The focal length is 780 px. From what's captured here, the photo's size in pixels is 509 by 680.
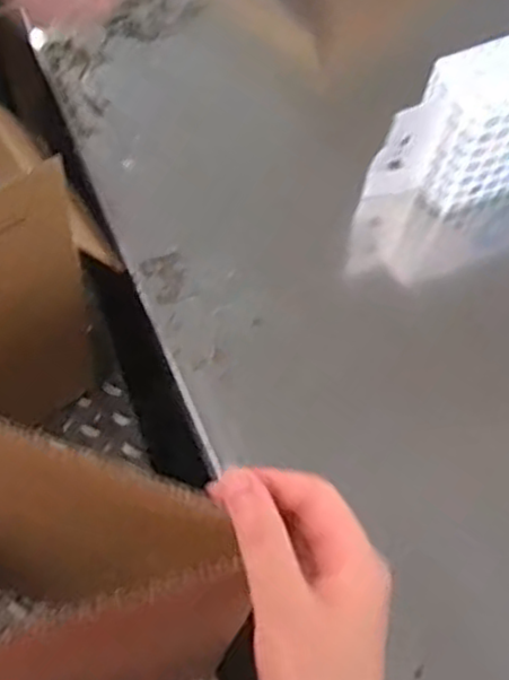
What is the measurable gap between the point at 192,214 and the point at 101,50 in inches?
11.43

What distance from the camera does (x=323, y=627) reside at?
0.35 meters

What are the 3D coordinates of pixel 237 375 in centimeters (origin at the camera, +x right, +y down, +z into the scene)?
(-1.9, 2.9, 78.9)

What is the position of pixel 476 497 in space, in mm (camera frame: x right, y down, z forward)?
(192, 130, 738)

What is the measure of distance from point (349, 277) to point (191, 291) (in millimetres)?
273

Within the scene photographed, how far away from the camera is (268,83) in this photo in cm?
105.3

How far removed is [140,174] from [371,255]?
0.30 meters

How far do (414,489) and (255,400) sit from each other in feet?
0.58

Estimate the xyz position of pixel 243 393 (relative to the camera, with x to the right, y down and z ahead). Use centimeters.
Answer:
(-1.4, 4.7, 80.0)

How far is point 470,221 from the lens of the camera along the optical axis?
91.8 cm

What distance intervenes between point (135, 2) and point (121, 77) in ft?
0.42

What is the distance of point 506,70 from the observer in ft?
2.53

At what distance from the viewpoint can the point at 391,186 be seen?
0.88 meters

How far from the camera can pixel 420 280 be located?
103.1 cm

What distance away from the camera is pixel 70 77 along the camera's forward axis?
92.8 cm

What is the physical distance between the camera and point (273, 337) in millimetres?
806

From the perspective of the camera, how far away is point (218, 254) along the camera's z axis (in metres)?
0.83

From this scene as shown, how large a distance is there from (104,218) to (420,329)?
16.50 inches
